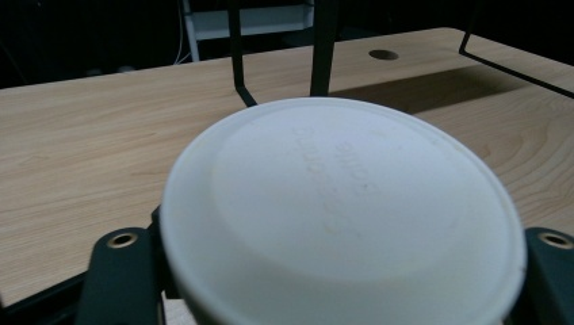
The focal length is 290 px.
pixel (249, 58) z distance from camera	537 mm
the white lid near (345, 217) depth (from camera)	70 mm
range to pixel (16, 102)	395 mm
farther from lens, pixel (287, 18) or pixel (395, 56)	pixel (287, 18)
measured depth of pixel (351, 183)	78 mm
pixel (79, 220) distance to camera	246 mm
